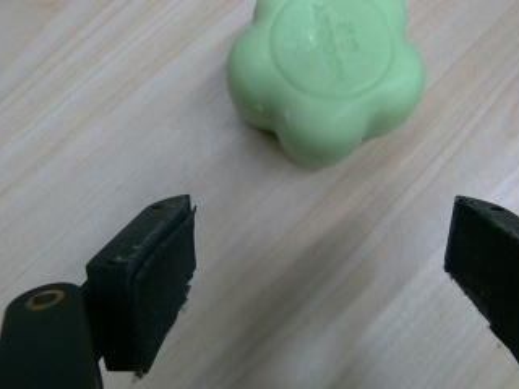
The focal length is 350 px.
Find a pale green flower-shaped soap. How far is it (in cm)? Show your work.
Pixel: (326, 68)
Edge pixels: (229, 83), (422, 83)
Size in pixels = 422 - 229 = 193 px
True size: about 6.1 cm
Depth = focal length * true size / size in pixels = 350 * 6.1 / 193 = 11.1 cm
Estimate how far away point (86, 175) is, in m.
0.13
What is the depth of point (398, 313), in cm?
13.1
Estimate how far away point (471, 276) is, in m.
0.08
